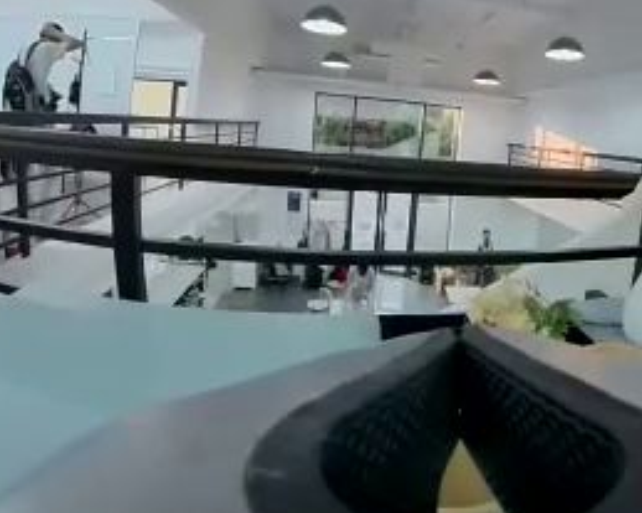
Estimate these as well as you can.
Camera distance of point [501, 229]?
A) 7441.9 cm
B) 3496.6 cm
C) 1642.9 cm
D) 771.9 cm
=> D
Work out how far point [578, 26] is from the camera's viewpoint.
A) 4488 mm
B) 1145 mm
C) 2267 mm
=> A
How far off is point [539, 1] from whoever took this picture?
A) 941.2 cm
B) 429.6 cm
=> B
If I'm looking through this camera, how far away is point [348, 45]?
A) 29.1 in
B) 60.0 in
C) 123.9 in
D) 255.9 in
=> D
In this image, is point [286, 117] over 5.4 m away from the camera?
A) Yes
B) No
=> A
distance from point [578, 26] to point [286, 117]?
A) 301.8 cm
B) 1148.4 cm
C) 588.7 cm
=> C
